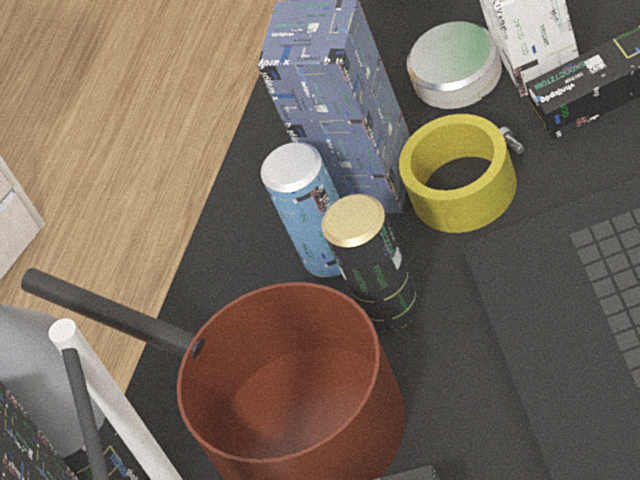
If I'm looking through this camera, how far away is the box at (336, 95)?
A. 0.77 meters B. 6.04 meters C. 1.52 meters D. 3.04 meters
C. 1.52 meters
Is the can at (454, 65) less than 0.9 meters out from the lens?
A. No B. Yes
A. No
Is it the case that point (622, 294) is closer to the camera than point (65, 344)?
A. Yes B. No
B. No
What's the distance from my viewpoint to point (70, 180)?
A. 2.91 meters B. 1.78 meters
A. 2.91 meters
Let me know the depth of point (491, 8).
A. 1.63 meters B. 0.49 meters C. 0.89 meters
A. 1.63 meters
